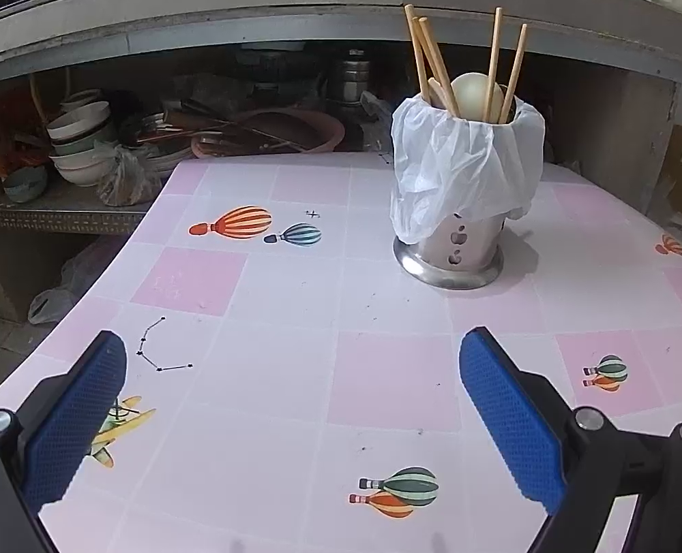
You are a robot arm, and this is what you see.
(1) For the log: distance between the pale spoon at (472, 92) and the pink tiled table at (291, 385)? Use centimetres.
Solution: Roughly 29.1 centimetres.
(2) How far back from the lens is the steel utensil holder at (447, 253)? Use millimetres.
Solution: Its depth is about 385 millimetres.
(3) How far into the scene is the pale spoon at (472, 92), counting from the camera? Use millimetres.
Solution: Roughly 335 millimetres from the viewpoint.
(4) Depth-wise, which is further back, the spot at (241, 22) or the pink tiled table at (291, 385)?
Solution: The spot at (241, 22), I'd say.
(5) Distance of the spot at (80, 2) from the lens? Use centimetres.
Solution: I'd estimate 37.3 centimetres.
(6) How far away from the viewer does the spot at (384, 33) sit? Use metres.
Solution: Roughly 0.454 metres from the viewpoint.
